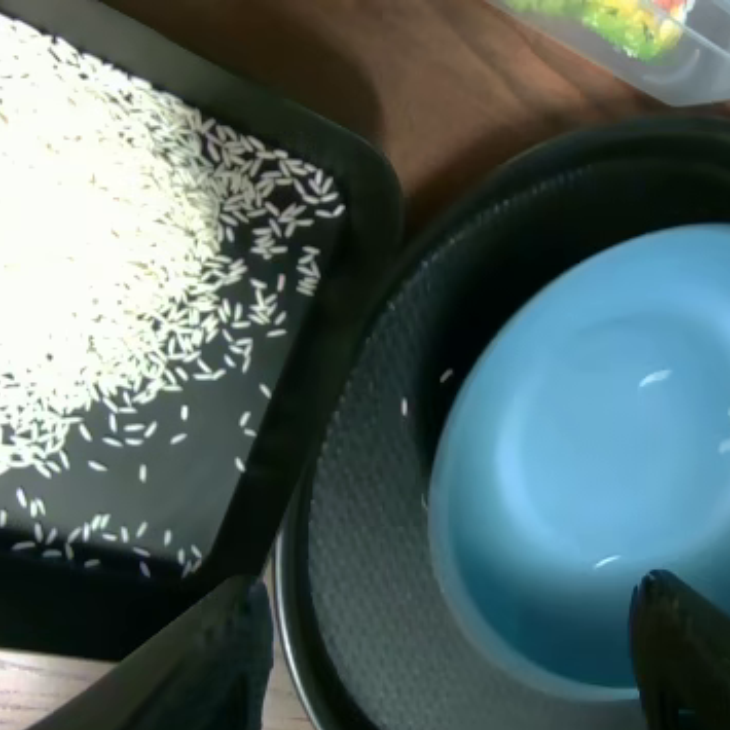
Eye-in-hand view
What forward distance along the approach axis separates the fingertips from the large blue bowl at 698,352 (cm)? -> 20.7
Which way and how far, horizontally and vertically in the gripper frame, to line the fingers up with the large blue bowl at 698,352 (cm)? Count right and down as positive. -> +11.2, +5.4
